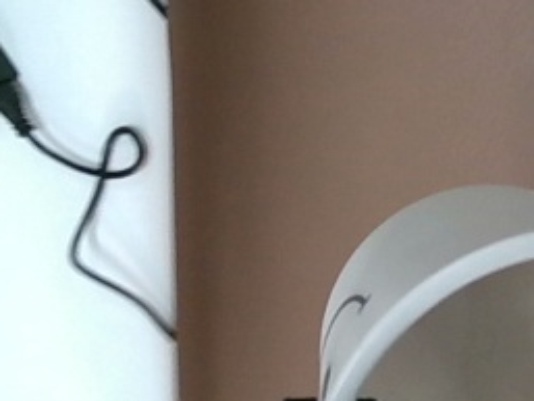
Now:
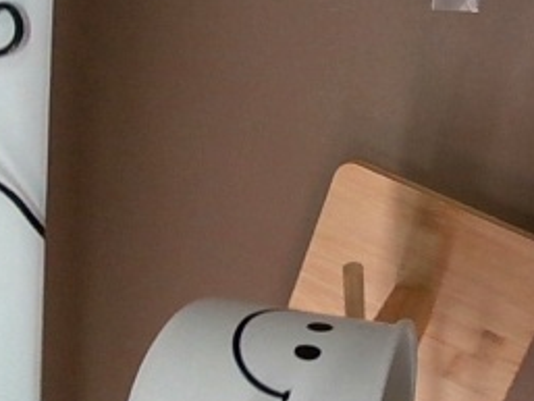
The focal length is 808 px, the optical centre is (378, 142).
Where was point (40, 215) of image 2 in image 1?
[170, 320]
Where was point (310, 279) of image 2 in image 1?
hidden
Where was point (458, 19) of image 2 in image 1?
out of view
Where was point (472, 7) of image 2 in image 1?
out of view
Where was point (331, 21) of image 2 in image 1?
[442, 151]
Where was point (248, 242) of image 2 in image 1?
hidden
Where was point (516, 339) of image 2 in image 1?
out of view
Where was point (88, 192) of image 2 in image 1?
[212, 303]
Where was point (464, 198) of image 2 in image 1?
out of view
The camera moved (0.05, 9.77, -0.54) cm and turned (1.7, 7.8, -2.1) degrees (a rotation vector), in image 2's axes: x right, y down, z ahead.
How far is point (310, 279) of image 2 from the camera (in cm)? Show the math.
Same point in image 1: hidden, so can't triangulate
Depth by eye ≈ 55.0 cm
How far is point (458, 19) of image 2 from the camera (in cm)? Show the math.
Same point in image 1: out of view, so can't triangulate
Depth by eye ≈ 49.2 cm
